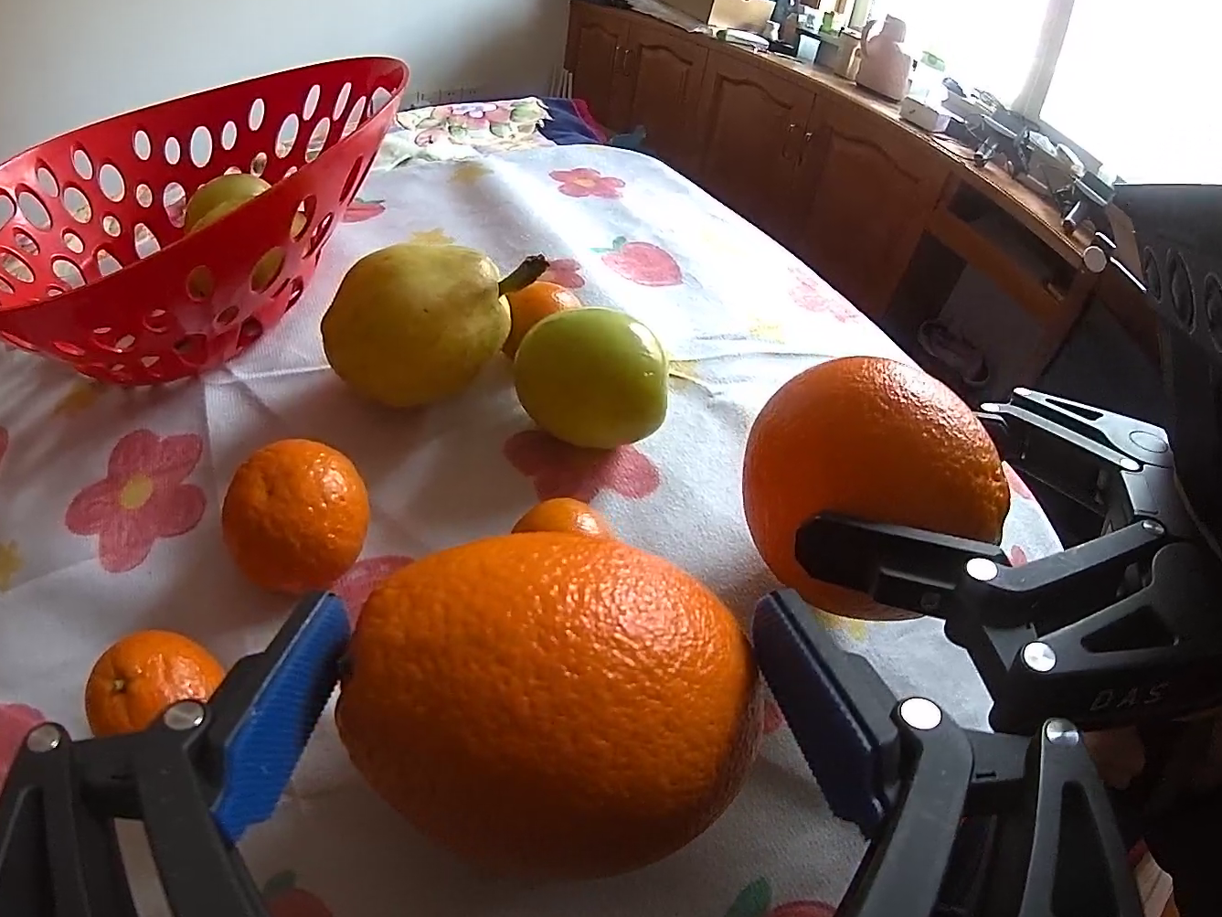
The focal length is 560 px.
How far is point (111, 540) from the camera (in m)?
0.161
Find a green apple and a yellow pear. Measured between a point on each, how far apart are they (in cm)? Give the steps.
Green apple: pixel (590, 378), depth ≈ 18.4 cm
Yellow pear: pixel (417, 324), depth ≈ 17.8 cm
Difference across the image ≈ 6.0 cm
Depth difference = 18.4 - 17.8 = 0.6 cm
Total distance = sqrt(difference across the image^2 + depth difference^2) = sqrt(6.0^2 + 0.6^2) = 6.0 cm
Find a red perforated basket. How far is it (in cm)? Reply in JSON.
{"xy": [129, 205], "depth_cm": 24.6}
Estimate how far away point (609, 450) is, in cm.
21.5
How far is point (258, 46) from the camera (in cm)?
129.1
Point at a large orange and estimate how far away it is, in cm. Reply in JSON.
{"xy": [549, 708], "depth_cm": 7.7}
